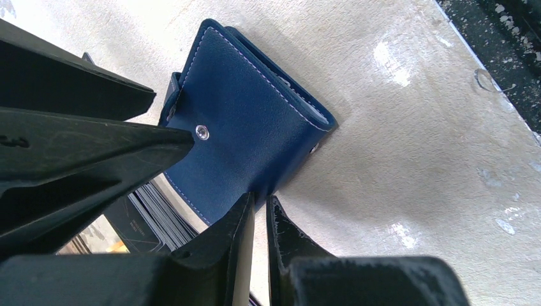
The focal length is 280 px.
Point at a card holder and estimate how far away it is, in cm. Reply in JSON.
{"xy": [258, 122], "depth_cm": 13.0}
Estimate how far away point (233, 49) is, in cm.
12.4
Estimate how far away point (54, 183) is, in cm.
8.2
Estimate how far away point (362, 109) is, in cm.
12.0
